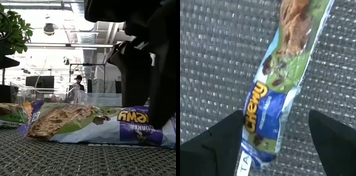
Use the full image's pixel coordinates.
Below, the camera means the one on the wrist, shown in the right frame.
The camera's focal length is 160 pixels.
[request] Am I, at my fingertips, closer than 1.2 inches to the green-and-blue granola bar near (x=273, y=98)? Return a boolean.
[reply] True
